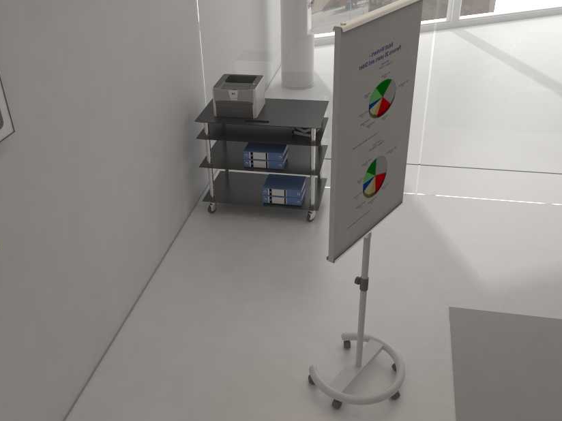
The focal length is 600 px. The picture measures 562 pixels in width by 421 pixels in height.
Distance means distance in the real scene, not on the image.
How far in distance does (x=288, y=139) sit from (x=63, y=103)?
205 centimetres

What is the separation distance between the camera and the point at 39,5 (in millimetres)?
2759

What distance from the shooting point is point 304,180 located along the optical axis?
5.05 meters

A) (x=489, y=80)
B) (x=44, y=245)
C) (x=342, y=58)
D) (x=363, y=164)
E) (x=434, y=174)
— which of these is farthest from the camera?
(x=434, y=174)

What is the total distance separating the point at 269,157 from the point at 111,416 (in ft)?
7.63

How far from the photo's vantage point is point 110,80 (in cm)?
352

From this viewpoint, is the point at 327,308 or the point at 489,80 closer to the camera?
the point at 327,308

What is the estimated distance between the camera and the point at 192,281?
435 cm

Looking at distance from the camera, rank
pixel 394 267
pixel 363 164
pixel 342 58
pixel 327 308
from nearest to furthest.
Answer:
pixel 342 58, pixel 363 164, pixel 327 308, pixel 394 267

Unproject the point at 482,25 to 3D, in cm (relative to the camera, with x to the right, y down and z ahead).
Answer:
(149, -137, 457)

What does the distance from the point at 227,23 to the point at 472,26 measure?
1.89 m

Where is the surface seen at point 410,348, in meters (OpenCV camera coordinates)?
(0.80, 0.85, 3.74)

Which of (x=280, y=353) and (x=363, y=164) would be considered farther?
(x=280, y=353)

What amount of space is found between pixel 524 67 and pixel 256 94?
2033mm

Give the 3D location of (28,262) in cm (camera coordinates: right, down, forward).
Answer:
(-120, 25, 284)

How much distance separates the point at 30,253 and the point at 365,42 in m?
1.82

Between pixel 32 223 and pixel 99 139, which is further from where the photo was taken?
pixel 99 139

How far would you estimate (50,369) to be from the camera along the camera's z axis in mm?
3105

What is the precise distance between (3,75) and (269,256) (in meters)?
2.51

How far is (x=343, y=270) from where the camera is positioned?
4440mm

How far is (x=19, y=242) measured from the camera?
2.75m

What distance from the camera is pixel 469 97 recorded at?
191 inches

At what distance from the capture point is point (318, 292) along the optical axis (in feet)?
13.8
